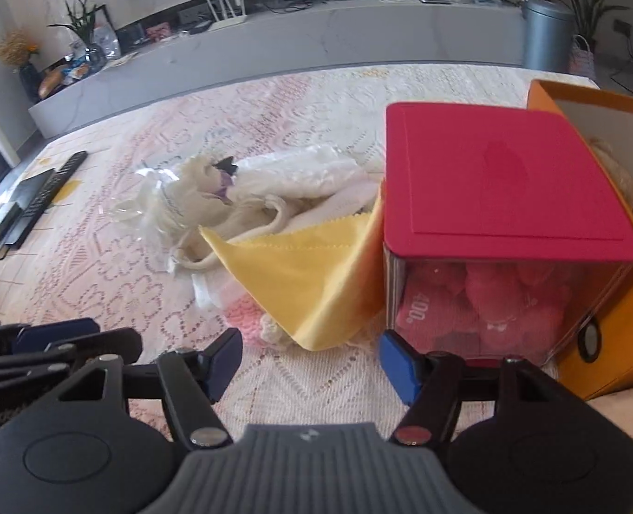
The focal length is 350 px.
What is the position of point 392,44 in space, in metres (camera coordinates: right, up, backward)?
(0.365, 1.012, -1.413)

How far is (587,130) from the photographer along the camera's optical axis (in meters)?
0.216

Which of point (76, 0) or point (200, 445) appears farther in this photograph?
point (76, 0)

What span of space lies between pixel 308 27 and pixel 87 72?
4.542ft

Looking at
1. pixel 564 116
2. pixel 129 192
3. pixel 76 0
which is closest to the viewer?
pixel 564 116

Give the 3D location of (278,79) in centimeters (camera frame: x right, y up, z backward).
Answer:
(-6.3, 30.1, -53.5)

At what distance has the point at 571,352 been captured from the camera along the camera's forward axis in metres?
0.169

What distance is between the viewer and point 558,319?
149 millimetres

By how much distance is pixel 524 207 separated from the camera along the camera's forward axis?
12.5 cm

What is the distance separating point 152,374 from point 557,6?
1827 millimetres

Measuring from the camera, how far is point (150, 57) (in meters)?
1.502

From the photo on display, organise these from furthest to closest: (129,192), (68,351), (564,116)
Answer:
(129,192)
(564,116)
(68,351)

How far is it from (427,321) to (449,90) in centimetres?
39.6

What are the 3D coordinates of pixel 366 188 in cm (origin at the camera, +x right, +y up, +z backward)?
(4.0, 5.5, -27.6)

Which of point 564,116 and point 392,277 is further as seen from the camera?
point 564,116

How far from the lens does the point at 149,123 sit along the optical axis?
1.716 ft

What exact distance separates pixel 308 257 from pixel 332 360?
0.069 metres

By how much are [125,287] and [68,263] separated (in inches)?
4.64

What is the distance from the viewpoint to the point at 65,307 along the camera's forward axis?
0.289 metres

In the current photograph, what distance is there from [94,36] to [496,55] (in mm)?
2288

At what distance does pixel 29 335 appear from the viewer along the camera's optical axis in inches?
5.25

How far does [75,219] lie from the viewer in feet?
1.266

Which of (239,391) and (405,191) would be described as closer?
(405,191)
